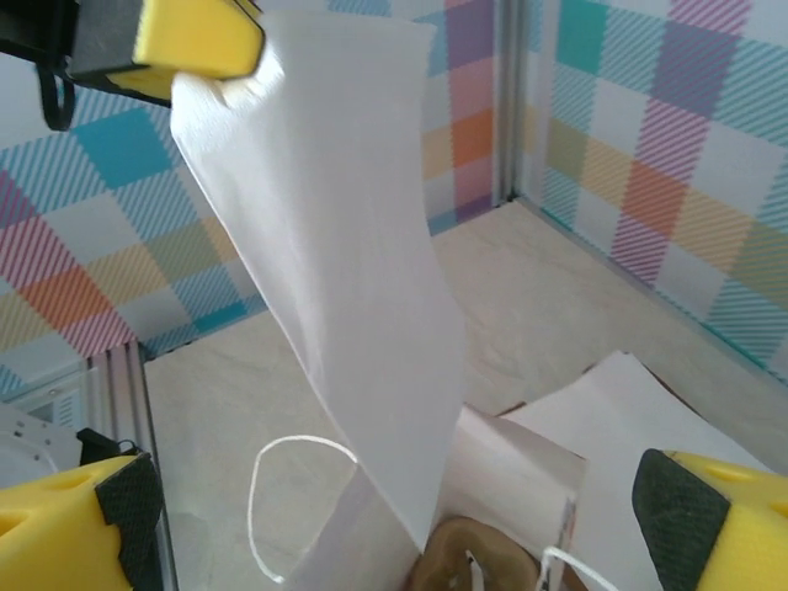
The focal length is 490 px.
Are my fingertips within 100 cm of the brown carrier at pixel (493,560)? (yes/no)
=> yes
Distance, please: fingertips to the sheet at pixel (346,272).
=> 9.9 cm
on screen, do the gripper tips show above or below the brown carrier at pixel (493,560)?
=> above
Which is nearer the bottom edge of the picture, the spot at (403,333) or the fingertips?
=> the fingertips
